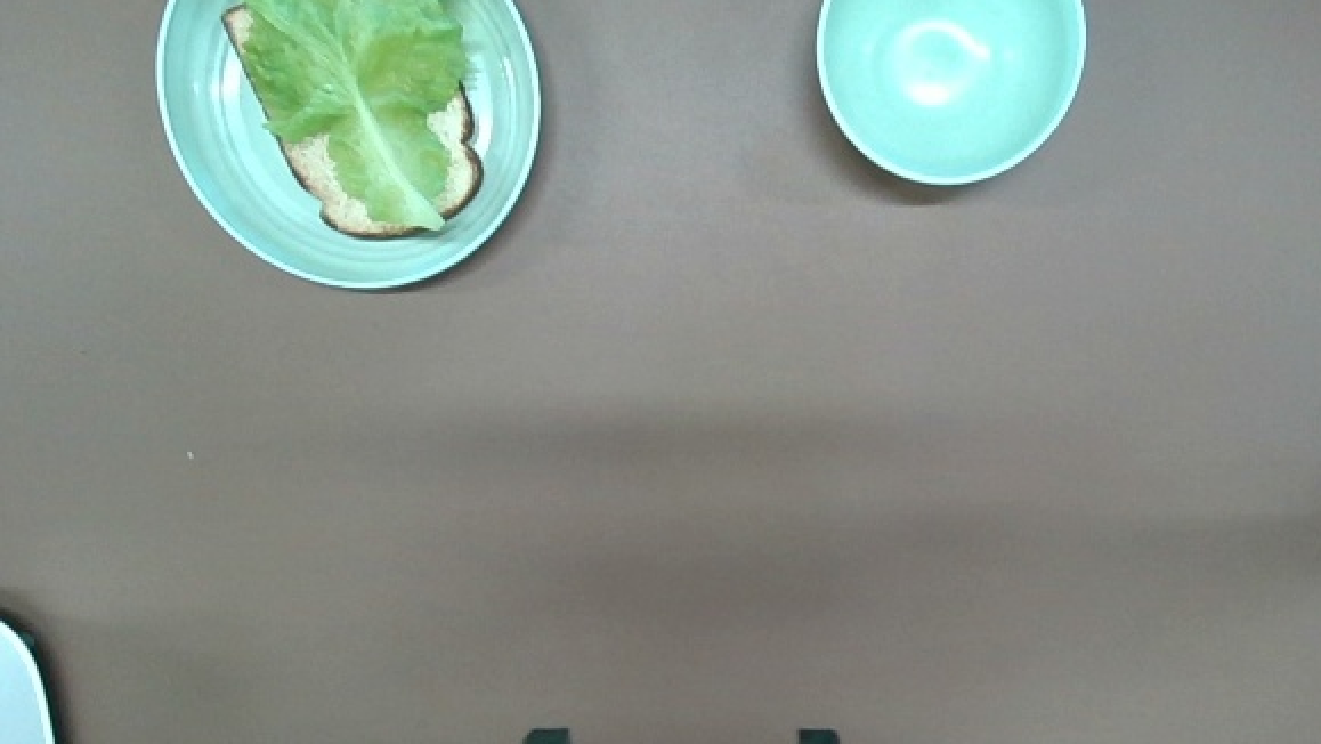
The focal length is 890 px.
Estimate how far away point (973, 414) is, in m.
0.532
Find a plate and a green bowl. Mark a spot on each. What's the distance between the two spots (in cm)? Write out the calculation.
Plate: at (231, 158), depth ≈ 47.7 cm
Green bowl: at (950, 28), depth ≈ 47.7 cm
Difference across the image ≈ 39.7 cm
Depth difference = 47.7 − 47.7 = 0.0 cm
Total distance = √(difference across the image² + depth difference²) = √(39.7² + 0.0²) = 39.7 cm
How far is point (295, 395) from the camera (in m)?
0.519
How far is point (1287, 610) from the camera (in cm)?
56.3
